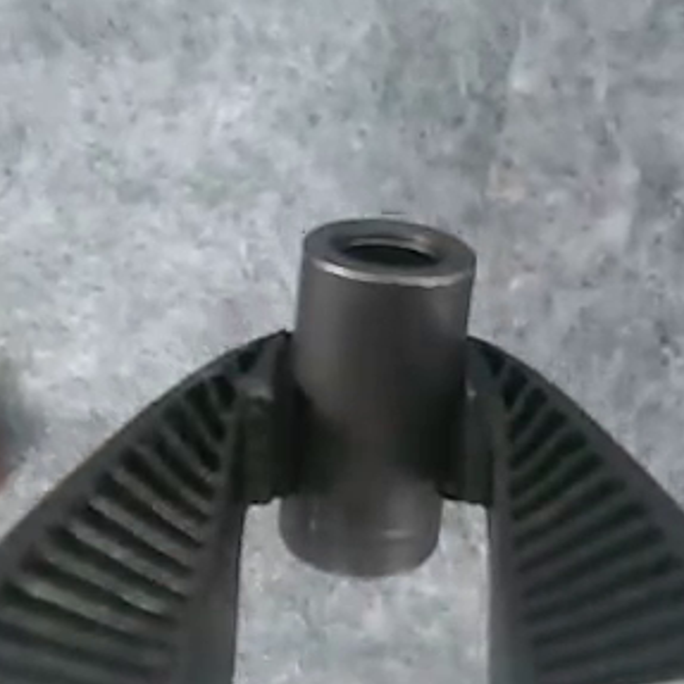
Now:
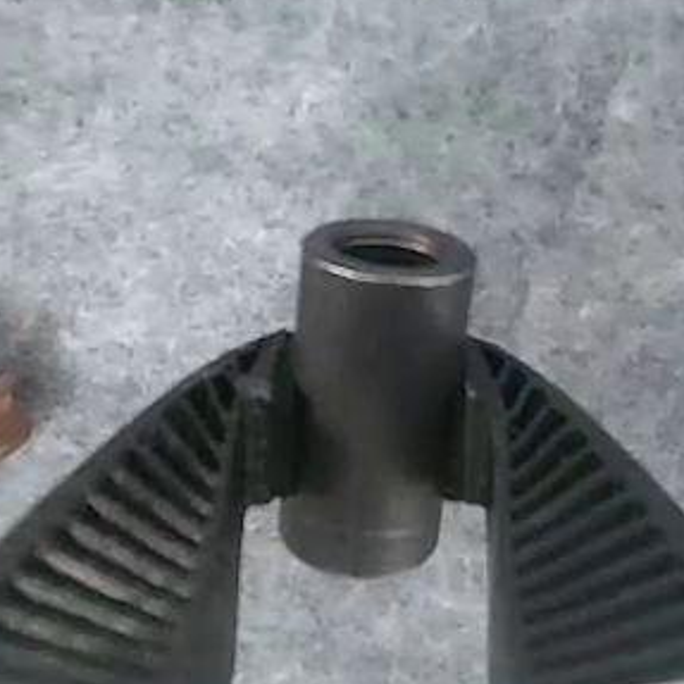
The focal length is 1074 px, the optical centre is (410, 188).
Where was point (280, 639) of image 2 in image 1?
[275, 644]
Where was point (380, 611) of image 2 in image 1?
[366, 604]
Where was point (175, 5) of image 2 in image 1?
[79, 45]
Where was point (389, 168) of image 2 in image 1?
[307, 172]
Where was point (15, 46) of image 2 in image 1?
out of view
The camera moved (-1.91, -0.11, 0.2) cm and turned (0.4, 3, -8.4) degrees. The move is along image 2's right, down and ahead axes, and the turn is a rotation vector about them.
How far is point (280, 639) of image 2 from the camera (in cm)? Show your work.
Same point in image 1: (275, 644)
Lens distortion: small
With the camera's turn undone = (275, 644) rotated by (-0.4, -3, 8.4) degrees = (150, 628)
Parallax in x = 150 - 280 = -130 px
Pixels from centre = 150 - 410 = -260 px
Depth = (focal length * move right - pixels from centre * move ahead) / parallax = (1074 * (-1.91) - (-260) * 0.2) / (-130) = (-2051.34 - (-52)) / (-130) = -1999.34 / (-130) = 15.4 cm
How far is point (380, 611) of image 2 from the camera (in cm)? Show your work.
Same point in image 1: (366, 604)
Lens distortion: small
With the camera's turn undone = (366, 604) rotated by (-0.4, -3, 8.4) degrees = (248, 600)
Parallax in x = 248 - 380 = -132 px
Pixels from centre = 248 - 410 = -162 px
Depth = (focal length * move right - pixels from centre * move ahead) / parallax = (1074 * (-1.91) - (-162) * 0.2) / (-132) = (-2051.34 - (-32.4)) / (-132) = -2018.94 / (-132) = 15.3 cm
